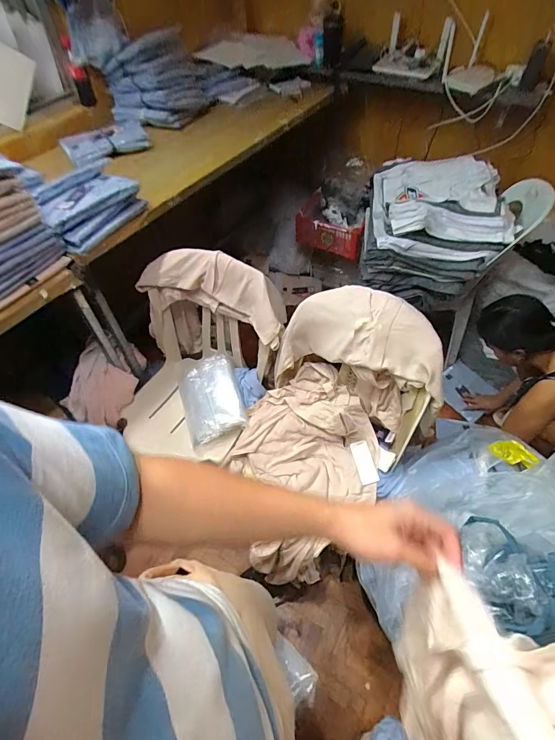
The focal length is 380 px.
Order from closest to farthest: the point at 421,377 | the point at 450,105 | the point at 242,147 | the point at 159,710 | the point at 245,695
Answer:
1. the point at 159,710
2. the point at 245,695
3. the point at 421,377
4. the point at 242,147
5. the point at 450,105

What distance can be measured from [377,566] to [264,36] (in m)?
1.736

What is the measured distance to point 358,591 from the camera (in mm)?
1189

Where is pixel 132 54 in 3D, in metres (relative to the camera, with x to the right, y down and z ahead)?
(-0.382, -0.833, 1.002)

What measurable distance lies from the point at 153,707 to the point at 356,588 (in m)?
1.105

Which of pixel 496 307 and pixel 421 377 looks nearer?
pixel 421 377

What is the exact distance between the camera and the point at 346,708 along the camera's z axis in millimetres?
1044

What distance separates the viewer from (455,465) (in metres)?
0.903

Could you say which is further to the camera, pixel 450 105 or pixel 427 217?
pixel 450 105

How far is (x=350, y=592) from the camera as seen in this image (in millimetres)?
1194

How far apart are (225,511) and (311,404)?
670 millimetres

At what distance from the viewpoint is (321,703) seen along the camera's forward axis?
1062 millimetres

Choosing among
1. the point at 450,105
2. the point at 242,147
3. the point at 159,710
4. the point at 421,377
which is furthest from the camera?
the point at 450,105

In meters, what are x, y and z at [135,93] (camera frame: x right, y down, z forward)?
(-0.447, -0.868, 1.191)

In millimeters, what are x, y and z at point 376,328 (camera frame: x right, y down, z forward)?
(221, -93, 847)

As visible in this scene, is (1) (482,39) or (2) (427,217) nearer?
(2) (427,217)

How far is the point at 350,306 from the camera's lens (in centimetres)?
87.9

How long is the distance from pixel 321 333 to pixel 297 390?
0.694 feet

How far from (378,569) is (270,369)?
616 millimetres

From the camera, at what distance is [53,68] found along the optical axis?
1232 mm

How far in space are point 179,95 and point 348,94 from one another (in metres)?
0.723

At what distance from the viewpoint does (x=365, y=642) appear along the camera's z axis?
3.689 feet

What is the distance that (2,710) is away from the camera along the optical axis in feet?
0.516
